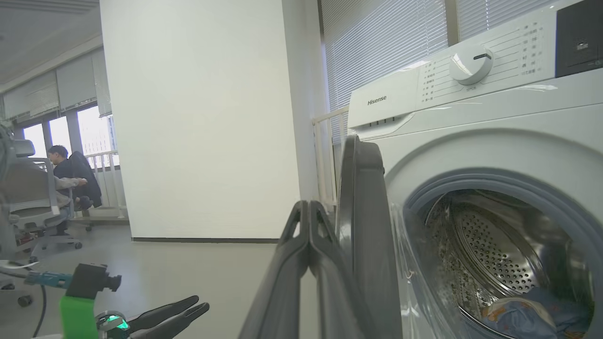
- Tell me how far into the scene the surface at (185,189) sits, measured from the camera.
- ~193.5cm
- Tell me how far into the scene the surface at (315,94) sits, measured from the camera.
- ~191.8cm
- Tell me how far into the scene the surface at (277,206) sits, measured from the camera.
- ~175.1cm
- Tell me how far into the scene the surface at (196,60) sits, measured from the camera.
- ~178.7cm
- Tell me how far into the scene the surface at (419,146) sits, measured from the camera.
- ~41.6cm
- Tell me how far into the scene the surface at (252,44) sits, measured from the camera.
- ~161.9cm
